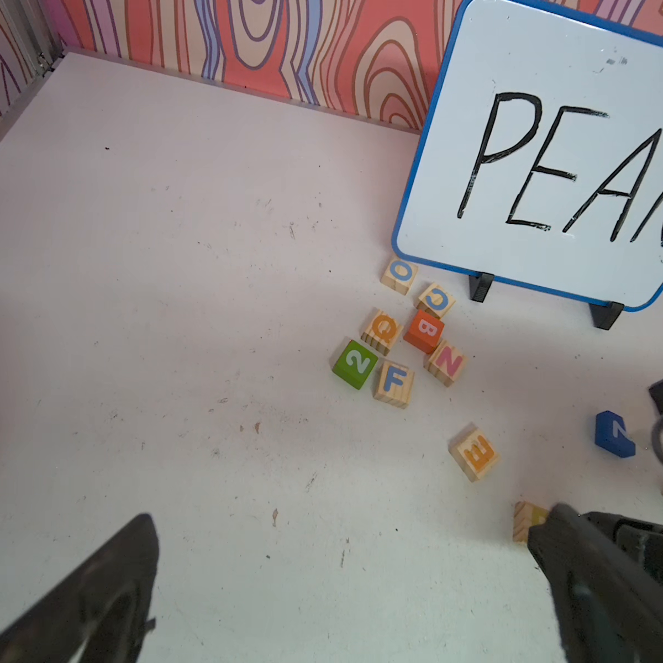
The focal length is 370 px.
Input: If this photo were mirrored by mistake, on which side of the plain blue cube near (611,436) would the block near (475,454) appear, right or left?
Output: right
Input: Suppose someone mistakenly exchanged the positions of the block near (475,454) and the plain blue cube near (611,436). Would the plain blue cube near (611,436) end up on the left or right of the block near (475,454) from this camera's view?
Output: left
